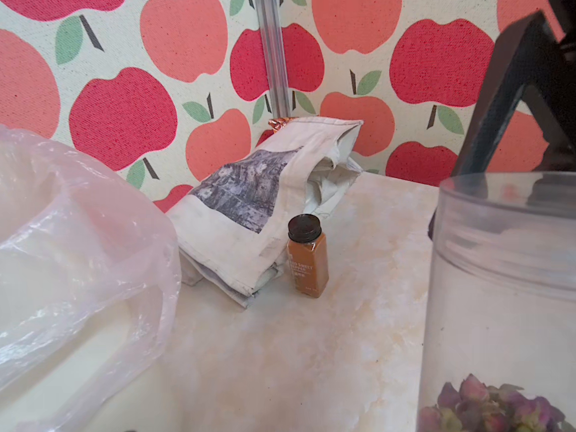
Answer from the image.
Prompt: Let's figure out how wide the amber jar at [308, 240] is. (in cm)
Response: The amber jar at [308, 240] measures 4.9 centimeters across.

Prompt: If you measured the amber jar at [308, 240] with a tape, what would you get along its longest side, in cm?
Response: A ruler laid along the amber jar at [308, 240] would read about 10.9 centimeters.

